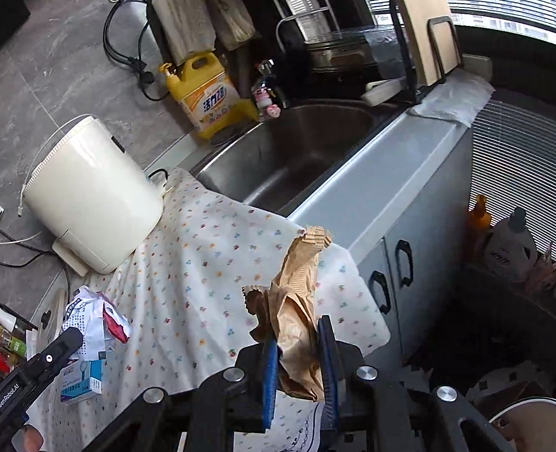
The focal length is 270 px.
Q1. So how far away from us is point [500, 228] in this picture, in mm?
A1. 527 mm

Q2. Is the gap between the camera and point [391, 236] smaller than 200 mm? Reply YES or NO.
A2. NO

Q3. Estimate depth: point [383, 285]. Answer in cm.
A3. 32.6 cm

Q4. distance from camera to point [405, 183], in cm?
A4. 27.4 cm

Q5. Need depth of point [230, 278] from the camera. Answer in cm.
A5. 28.3 cm

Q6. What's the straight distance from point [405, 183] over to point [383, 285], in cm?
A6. 13.8 cm

